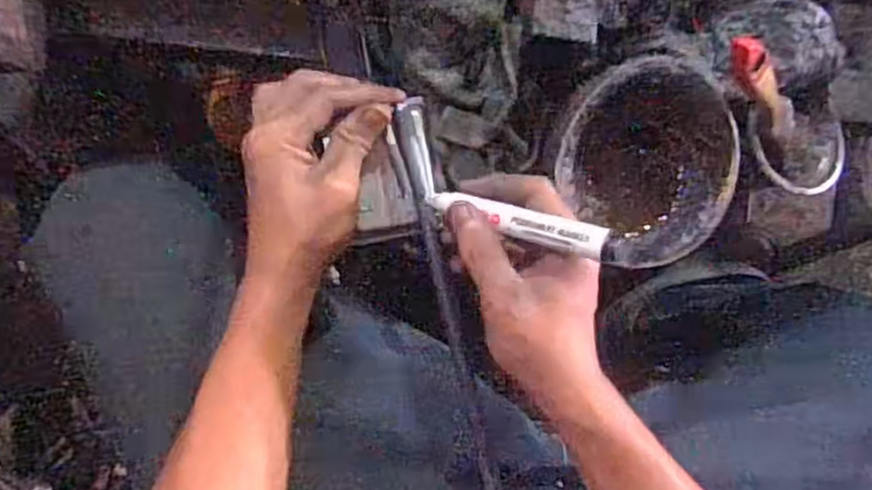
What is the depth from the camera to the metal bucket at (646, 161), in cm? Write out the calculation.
Opposite edges: (646, 55), (646, 269)
Real span parallel to the image plane ≈ 13.8 cm
Apparent span = 269 - 55 = 214 px
Focal length ≈ 670 px
Distance from the camera = focal length × real span / apparent span = 670 × 13.8 / 214 = 43.2 cm
